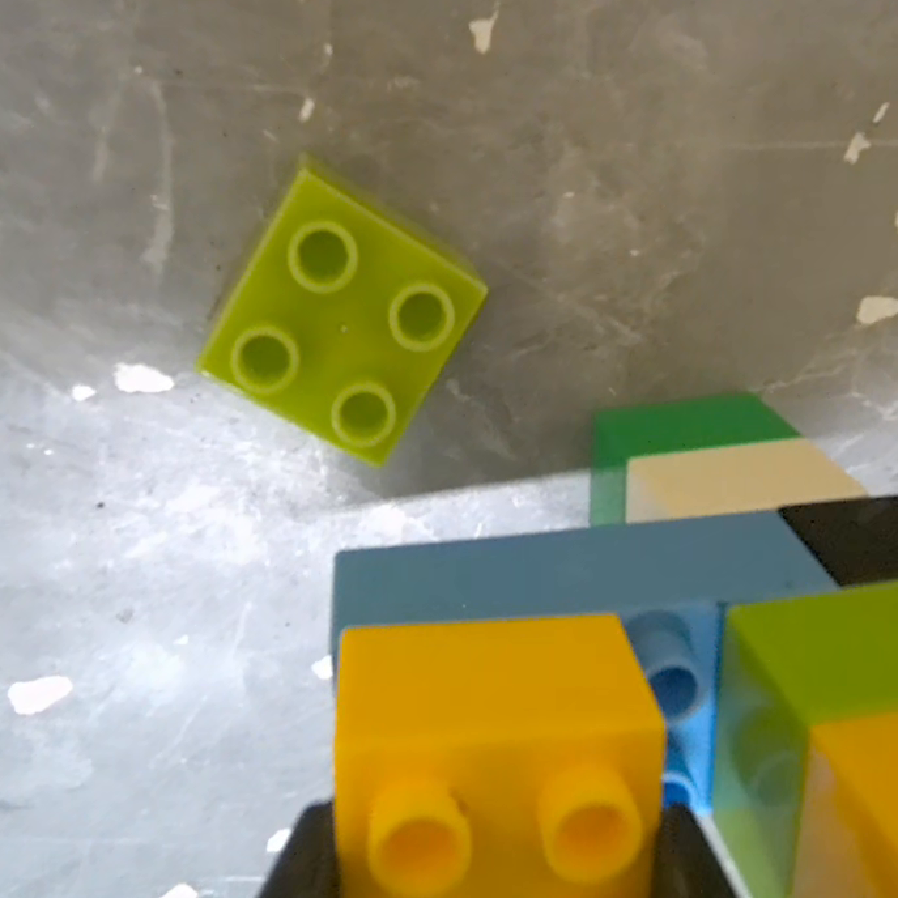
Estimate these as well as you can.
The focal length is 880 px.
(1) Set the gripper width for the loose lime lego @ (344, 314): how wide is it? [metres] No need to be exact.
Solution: 0.03
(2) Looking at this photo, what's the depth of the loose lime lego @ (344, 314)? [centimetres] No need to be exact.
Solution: 13
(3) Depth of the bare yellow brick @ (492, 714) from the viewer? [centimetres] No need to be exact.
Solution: 9
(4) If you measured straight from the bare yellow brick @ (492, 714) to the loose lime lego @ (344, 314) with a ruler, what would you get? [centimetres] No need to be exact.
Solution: 6
